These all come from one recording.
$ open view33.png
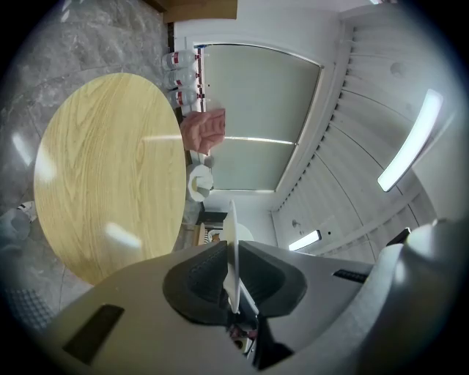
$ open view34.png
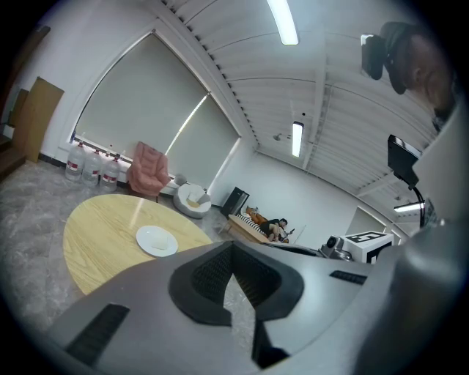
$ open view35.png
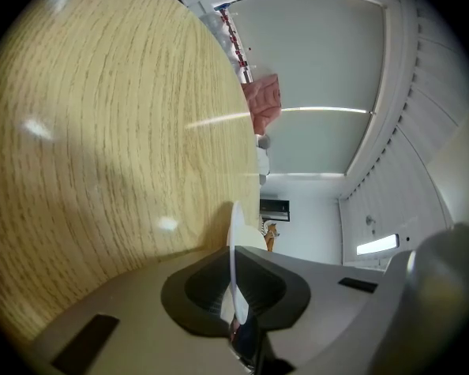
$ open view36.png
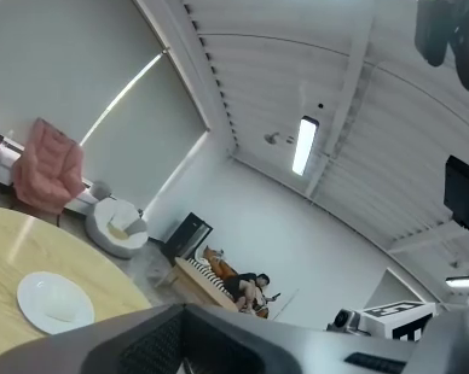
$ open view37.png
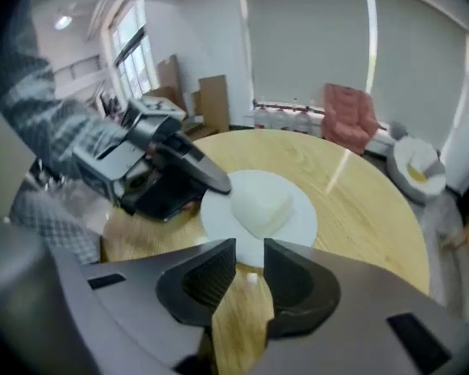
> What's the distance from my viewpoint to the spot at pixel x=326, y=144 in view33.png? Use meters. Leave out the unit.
1.7
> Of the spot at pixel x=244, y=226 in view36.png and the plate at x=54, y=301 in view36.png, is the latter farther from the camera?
No.
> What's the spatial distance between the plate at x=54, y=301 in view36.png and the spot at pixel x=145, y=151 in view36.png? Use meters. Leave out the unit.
2.7
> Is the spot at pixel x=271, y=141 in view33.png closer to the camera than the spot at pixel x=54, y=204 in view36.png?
No.
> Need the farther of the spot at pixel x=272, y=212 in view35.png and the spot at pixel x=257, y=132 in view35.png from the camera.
spot at pixel x=272, y=212 in view35.png
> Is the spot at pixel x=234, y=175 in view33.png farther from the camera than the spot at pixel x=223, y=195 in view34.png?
No.
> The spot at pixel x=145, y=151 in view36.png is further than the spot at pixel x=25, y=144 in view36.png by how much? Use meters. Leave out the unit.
1.6
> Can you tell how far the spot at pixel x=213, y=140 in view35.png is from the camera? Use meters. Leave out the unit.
0.1
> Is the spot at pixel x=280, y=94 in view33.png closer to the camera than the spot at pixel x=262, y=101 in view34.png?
Yes.
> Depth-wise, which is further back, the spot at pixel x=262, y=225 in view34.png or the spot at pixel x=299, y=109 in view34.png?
spot at pixel x=262, y=225 in view34.png
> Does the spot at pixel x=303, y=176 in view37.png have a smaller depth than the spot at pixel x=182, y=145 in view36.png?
Yes.
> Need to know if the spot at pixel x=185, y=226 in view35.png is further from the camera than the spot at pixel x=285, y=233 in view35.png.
No.
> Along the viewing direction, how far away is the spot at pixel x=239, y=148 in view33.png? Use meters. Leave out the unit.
2.4
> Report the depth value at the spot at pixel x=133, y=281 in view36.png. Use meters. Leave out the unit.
1.6
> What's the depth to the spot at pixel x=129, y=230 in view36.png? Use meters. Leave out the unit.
2.1
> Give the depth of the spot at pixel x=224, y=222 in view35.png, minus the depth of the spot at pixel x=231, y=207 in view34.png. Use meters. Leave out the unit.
-3.4
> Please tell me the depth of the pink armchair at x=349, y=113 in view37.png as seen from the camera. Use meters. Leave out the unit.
1.1
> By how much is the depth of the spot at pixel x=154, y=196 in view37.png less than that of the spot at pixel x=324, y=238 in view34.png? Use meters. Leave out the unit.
2.3
